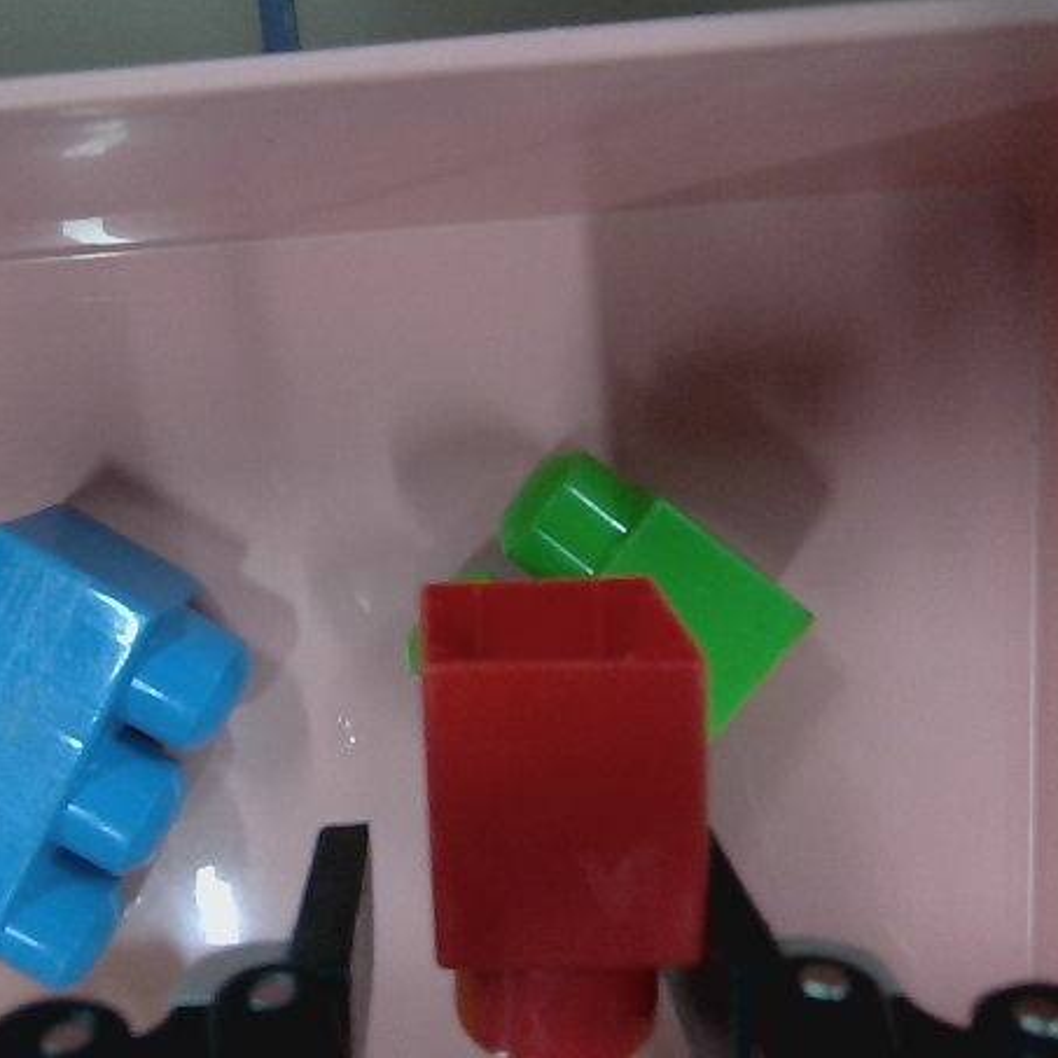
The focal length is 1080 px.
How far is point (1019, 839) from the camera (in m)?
0.244
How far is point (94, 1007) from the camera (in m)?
0.105
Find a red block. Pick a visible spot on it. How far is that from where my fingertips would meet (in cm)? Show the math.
Where the fingertips would meet: at (516, 896), depth ≈ 16.0 cm
Red block: at (561, 683), depth ≈ 12.0 cm
Forward = object depth - fingertip depth = 12.0 - 16.0 = -4.0 cm
Right of the fingertips ≈ 0.2 cm
Down from the fingertips ≈ -3.9 cm
Straight-line distance = √(forward² + right² + down²) = √((-4.0)² + 0.2² + (-3.9)²) = 5.6 cm
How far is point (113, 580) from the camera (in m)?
0.219
